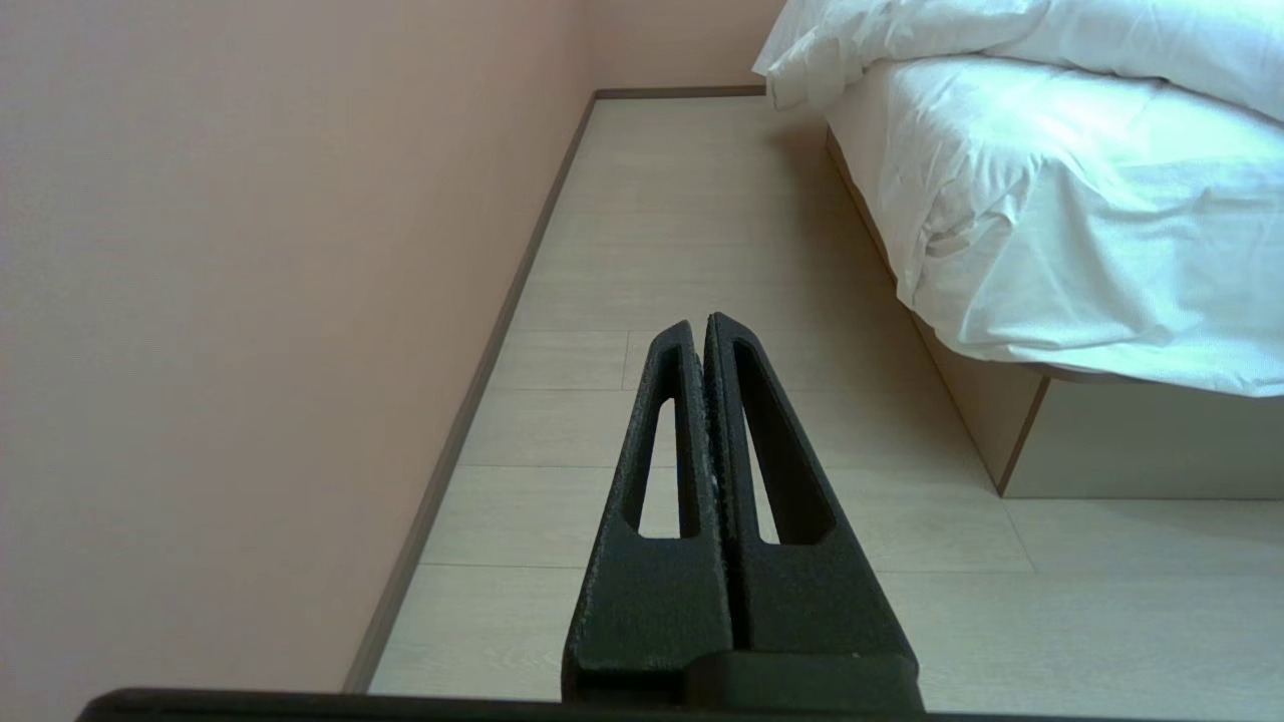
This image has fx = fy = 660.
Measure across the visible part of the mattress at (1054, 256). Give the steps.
Physical span ≈ 33.7 cm
Opposite edges: (1040, 362), (1080, 72)
Span in the image = √((1080 − 1040)² + (362 − 72)²) = 293 px
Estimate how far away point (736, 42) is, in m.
2.71
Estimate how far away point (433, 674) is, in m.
0.82
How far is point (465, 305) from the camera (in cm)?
118.2
